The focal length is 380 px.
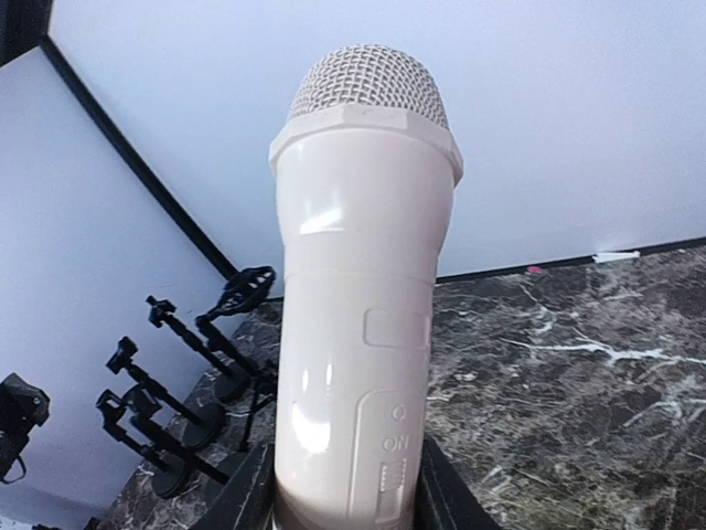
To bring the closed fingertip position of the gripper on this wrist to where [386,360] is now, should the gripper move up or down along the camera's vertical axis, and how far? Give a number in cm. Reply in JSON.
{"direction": "up", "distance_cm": 3.4}

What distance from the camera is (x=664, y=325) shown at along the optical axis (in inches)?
11.37

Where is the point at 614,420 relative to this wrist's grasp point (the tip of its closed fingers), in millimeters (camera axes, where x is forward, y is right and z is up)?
(170, 248, -89)

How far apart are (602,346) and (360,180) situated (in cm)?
38.5

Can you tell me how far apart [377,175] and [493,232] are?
487 millimetres

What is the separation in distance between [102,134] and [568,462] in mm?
1069

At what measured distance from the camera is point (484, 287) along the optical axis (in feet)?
1.682

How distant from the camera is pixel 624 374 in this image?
0.942 ft

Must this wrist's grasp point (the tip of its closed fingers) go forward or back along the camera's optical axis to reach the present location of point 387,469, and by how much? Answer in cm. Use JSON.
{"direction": "back", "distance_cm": 2.7}

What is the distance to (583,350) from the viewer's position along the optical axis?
340 mm

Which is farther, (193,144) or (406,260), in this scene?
(193,144)

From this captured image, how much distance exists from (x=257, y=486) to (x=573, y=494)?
30.8 centimetres

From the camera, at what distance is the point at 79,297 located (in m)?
0.701

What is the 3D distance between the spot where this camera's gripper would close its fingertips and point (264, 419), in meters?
0.538

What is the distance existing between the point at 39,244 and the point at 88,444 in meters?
0.458

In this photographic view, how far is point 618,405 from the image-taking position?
10.67 inches

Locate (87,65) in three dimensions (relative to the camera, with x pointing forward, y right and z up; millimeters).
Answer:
(669, -606, 475)

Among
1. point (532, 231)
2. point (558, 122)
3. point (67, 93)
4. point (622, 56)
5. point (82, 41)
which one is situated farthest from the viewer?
point (67, 93)

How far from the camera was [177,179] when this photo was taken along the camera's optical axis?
0.815 m

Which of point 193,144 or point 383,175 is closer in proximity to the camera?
point 383,175

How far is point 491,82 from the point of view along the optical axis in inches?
14.48

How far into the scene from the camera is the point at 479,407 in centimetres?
37.3

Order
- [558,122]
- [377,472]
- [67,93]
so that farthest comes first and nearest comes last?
[67,93]
[558,122]
[377,472]

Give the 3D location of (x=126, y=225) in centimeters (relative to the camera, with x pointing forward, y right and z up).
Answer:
(80.3, -51.9, 9.6)

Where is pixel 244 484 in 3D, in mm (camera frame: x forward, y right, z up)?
(75, -23, -50)

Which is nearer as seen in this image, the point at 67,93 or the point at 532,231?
the point at 532,231

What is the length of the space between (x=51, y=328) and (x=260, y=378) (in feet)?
1.679
